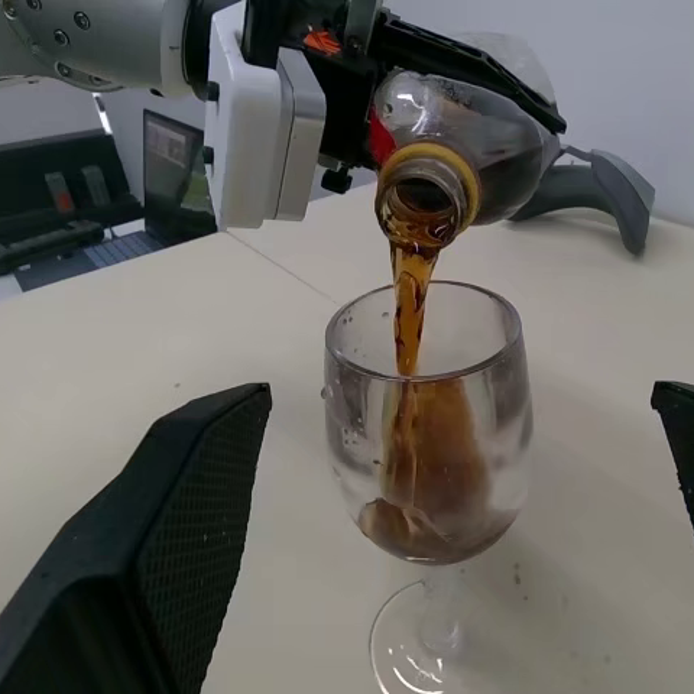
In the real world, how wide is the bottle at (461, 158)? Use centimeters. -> roughly 5.9 cm
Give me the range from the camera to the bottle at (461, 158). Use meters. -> roughly 0.166 m
